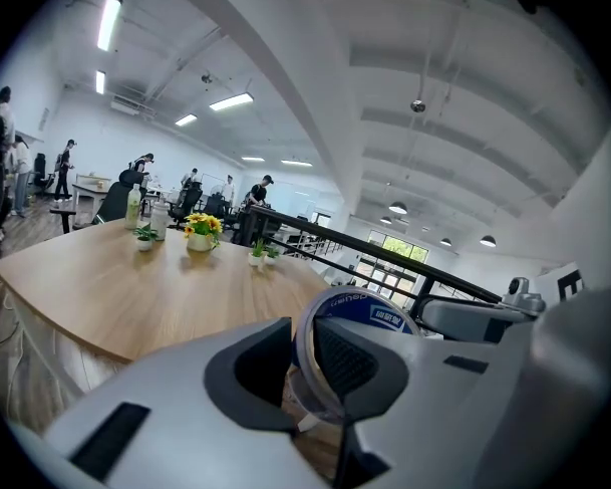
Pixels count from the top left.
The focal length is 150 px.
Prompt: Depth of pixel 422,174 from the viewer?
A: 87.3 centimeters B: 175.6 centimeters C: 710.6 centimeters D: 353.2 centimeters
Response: D

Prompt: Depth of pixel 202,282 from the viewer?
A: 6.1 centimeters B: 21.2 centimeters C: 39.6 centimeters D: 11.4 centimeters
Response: C

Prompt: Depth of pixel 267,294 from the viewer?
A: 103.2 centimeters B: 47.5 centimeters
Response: B

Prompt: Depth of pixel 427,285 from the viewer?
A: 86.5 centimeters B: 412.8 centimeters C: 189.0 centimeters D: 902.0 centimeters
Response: A

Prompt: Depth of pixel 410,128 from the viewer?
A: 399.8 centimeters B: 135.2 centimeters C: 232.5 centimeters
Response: C

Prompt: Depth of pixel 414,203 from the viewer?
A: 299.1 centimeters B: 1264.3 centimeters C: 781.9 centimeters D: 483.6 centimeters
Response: D

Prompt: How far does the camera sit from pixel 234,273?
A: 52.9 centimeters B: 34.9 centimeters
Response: A

